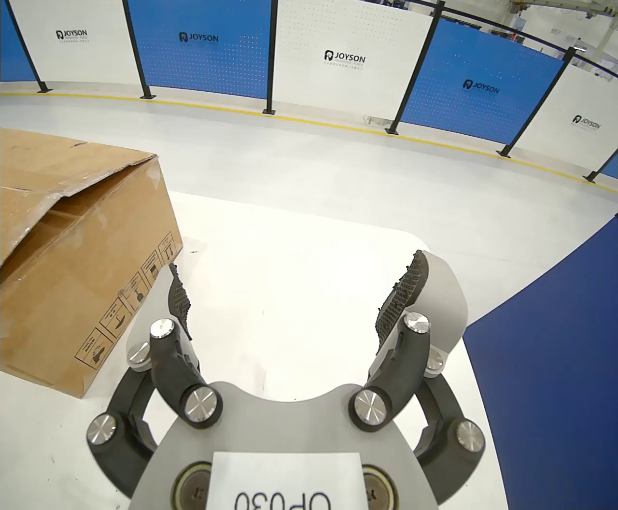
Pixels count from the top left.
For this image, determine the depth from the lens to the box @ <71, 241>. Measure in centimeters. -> 20
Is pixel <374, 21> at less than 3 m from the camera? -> Yes
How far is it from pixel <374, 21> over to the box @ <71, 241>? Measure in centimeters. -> 278
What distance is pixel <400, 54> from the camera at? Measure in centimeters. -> 202
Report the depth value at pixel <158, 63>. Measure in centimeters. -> 229
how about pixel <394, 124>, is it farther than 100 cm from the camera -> Yes
